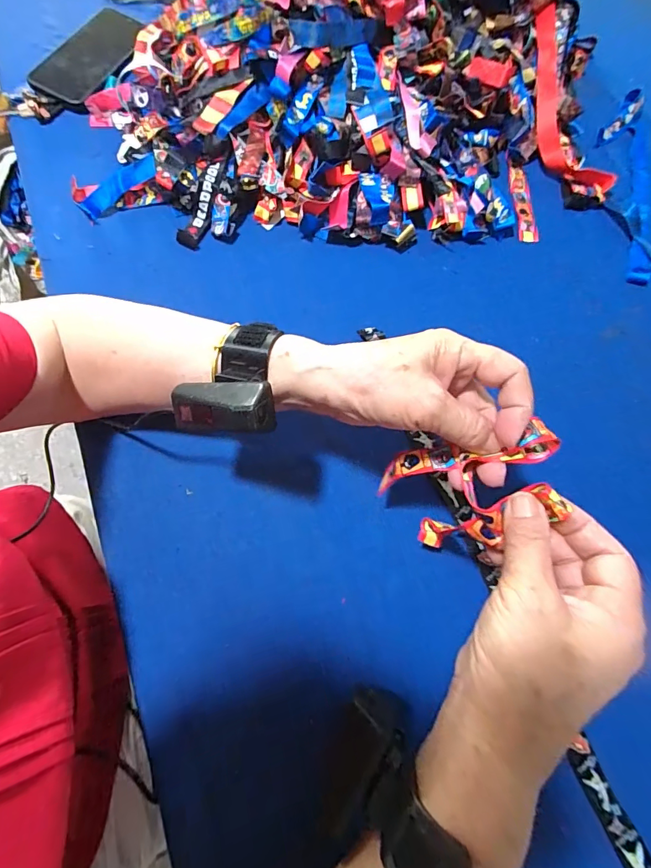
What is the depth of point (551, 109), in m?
0.489
